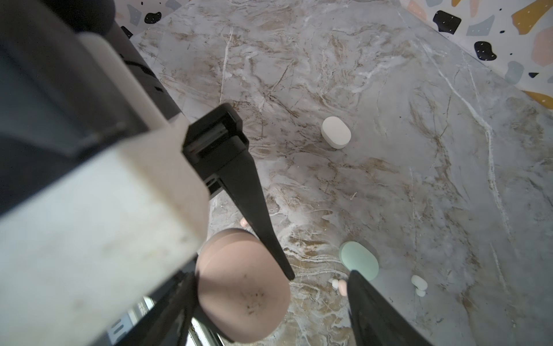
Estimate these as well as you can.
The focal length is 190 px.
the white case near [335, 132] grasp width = 2.3 in
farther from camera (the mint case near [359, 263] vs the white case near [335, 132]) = The white case
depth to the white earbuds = 11.6 in
